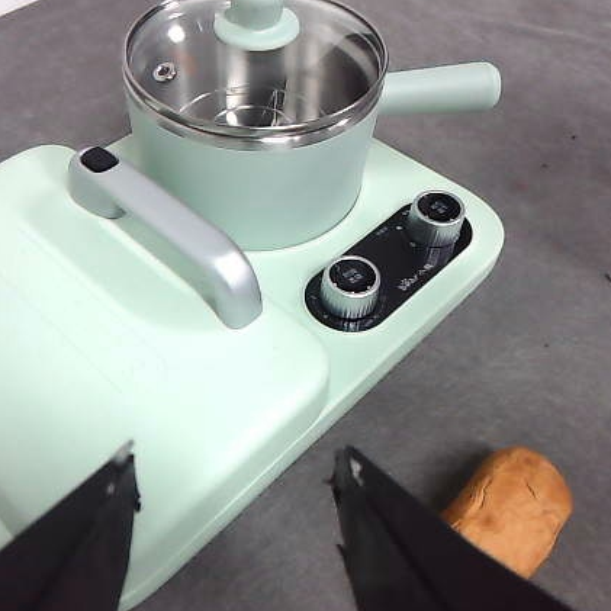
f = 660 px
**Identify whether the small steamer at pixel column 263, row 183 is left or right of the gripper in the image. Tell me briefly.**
Right, judging by the image.

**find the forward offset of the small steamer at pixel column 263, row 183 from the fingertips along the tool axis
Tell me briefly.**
Roughly 270 millimetres ahead of the tips.

